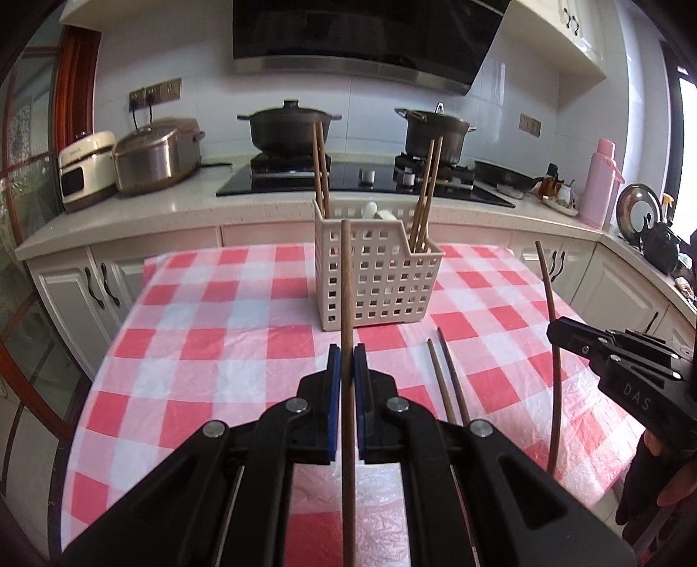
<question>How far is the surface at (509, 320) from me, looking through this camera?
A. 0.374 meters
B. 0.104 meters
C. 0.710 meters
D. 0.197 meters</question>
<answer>A</answer>
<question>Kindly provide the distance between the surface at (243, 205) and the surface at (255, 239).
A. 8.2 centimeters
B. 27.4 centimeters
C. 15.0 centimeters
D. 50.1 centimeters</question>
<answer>A</answer>
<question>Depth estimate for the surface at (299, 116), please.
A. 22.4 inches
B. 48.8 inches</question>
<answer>A</answer>
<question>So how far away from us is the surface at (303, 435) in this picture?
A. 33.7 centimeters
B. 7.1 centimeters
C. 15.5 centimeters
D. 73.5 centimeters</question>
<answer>B</answer>
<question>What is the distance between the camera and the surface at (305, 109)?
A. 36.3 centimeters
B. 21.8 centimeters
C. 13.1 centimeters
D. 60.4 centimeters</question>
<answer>D</answer>
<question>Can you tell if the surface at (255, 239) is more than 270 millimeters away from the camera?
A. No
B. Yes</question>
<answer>B</answer>
